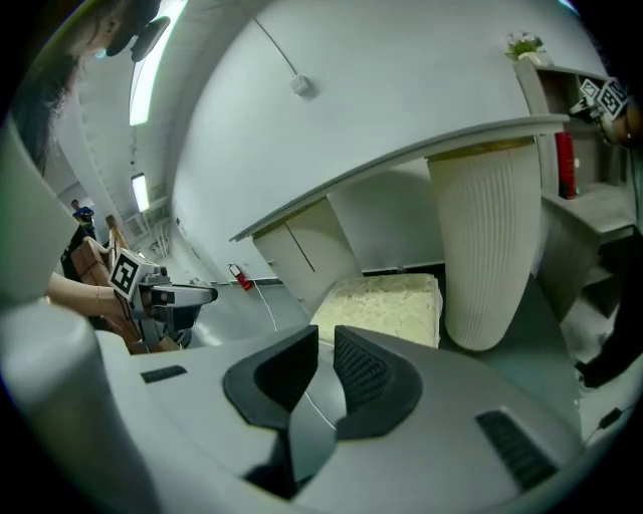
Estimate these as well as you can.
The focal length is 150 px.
the spot at x=261, y=299 depth from viewpoint: 168.5 centimetres.
depth reading for the spot at x=198, y=181: 133.0 centimetres.
distance from camera to the stool @ x=387, y=300: 38.6 centimetres.
larger camera distance the spot at x=270, y=168 or the spot at x=194, y=243: The spot at x=194, y=243.
viewer distance to the spot at x=267, y=194: 105.4 centimetres.
the spot at x=288, y=191 vs the spot at x=318, y=168 closest: The spot at x=318, y=168.
dist the spot at x=288, y=191 to the stool @ x=387, y=300: 89.4 centimetres.
